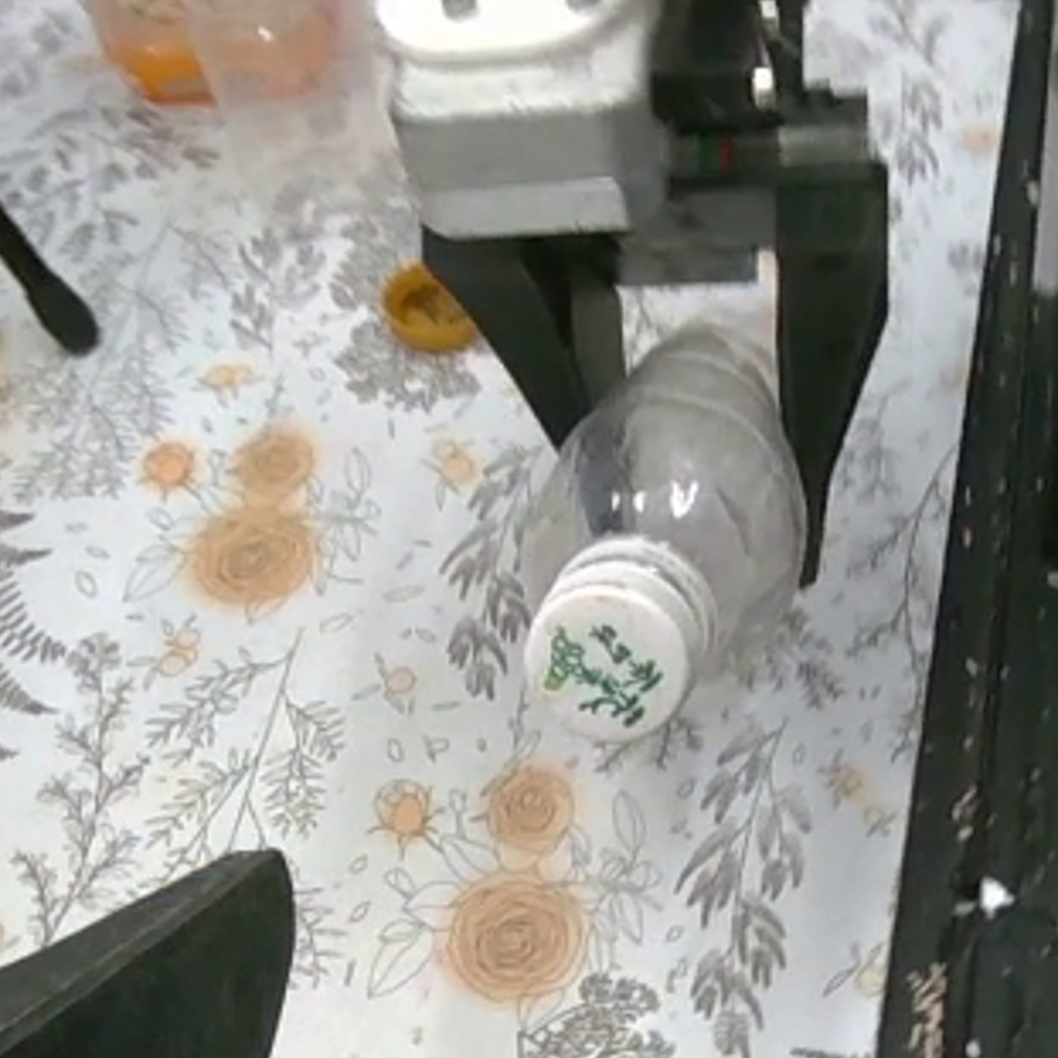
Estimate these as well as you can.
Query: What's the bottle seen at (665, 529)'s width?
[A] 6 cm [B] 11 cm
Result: A
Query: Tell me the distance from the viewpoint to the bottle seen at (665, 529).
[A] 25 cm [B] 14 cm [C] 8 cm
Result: A
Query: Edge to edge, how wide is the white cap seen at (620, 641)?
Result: 3 cm
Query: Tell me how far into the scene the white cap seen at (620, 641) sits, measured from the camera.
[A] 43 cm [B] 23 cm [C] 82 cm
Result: B
